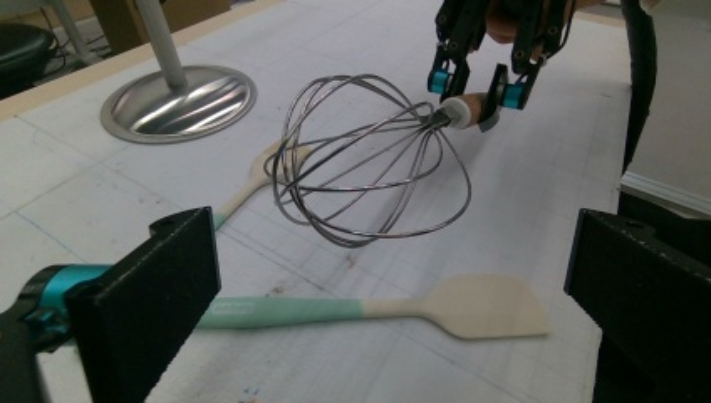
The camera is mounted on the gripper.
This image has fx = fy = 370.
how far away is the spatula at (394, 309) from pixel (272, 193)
5.1 inches.

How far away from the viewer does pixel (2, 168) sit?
11.5 inches.

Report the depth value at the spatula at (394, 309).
8.3 inches.

